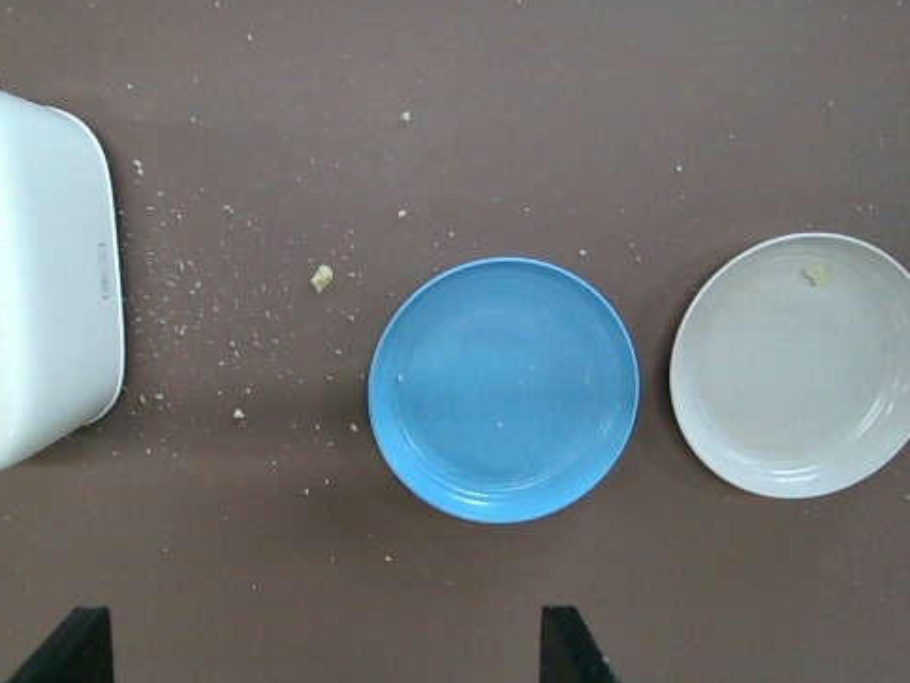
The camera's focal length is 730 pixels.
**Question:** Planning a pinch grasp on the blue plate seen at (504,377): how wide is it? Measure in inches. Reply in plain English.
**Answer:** The blue plate seen at (504,377) measures 7.8 in across.

